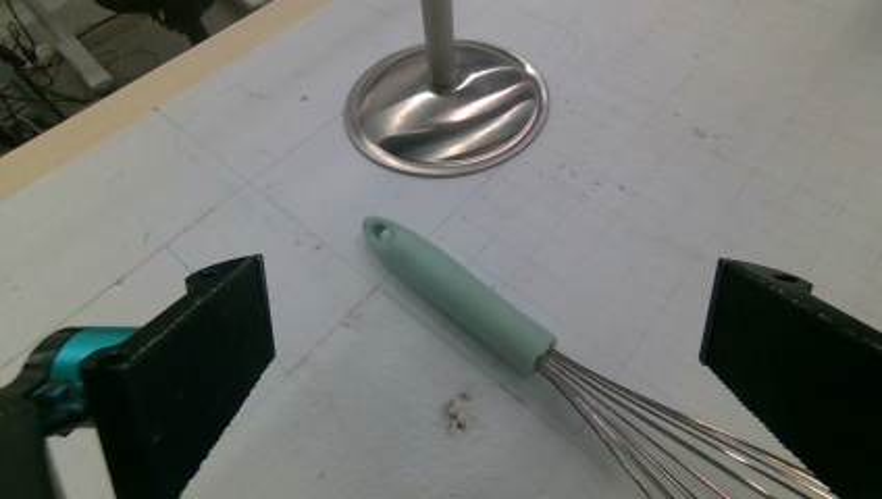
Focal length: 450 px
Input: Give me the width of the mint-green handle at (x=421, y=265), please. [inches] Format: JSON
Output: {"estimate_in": 0.9}
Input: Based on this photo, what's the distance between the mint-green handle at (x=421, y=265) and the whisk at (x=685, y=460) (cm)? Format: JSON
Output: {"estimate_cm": 14.7}
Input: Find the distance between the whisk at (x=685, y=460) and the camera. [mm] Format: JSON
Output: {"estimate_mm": 192}
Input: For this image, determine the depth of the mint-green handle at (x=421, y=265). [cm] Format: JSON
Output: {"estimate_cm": 23.3}
